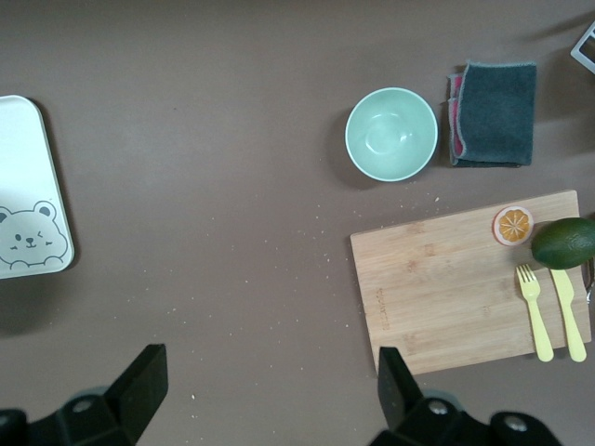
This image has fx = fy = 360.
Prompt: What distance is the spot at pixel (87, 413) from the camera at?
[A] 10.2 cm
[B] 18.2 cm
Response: A

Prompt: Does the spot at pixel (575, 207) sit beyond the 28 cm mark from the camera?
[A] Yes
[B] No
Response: A

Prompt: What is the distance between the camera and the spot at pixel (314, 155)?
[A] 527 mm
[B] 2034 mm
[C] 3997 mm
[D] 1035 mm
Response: A

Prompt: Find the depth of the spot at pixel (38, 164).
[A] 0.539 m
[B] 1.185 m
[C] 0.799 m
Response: A

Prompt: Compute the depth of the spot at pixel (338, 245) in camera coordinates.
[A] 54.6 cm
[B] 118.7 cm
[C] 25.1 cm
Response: A

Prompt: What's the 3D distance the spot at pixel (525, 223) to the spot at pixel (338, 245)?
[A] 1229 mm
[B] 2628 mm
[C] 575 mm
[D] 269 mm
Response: D

